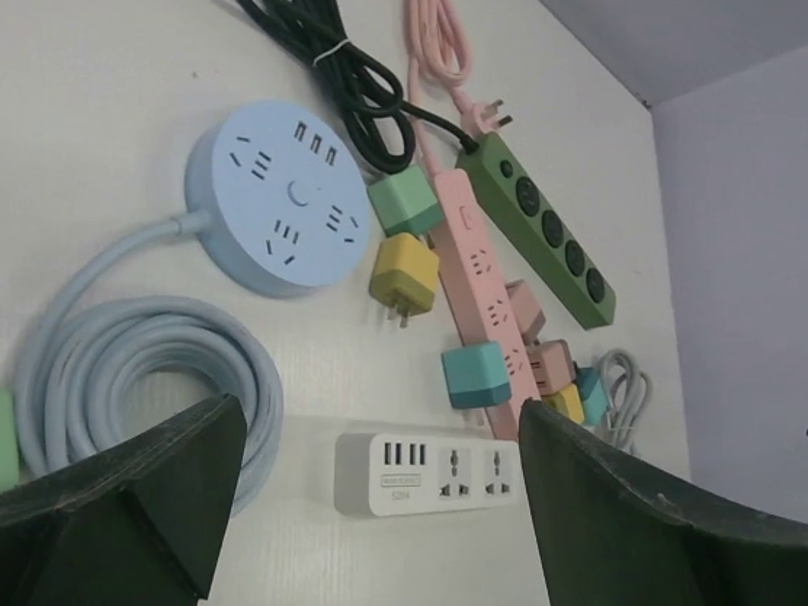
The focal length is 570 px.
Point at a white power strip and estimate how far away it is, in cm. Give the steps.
Position in the image: (388, 473)
Edges: (427, 436), (427, 512)
Apparent span = 512 - 436 = 76 px
Physical span ≈ 4.7 cm
Depth = focal length × physical span / apparent span = 570 × 4.7 / 76 = 35.2 cm
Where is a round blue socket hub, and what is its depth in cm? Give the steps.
Position in the image: (276, 179)
Edges: (242, 107), (311, 289)
Apparent span = √((311 - 242)² + (289 - 107)²) = 195 px
Physical span ≈ 10.3 cm
Depth = focal length × physical span / apparent span = 570 × 10.3 / 195 = 30.1 cm
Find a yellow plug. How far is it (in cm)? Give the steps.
Position in the image: (406, 279)
Edges: (396, 311), (416, 238)
Apparent span = √((416 - 396)² + (311 - 238)²) = 76 px
Physical span ≈ 5.2 cm
Depth = focal length × physical span / apparent span = 570 × 5.2 / 76 = 39.0 cm
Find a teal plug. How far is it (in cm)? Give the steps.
Position in the image: (406, 204)
Edges: (391, 176), (420, 235)
Apparent span = √((420 - 391)² + (235 - 176)²) = 66 px
Physical span ≈ 4.4 cm
Depth = focal length × physical span / apparent span = 570 × 4.4 / 66 = 38.0 cm
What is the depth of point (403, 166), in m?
0.390
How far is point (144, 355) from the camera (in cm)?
23.9
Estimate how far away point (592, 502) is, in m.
0.090
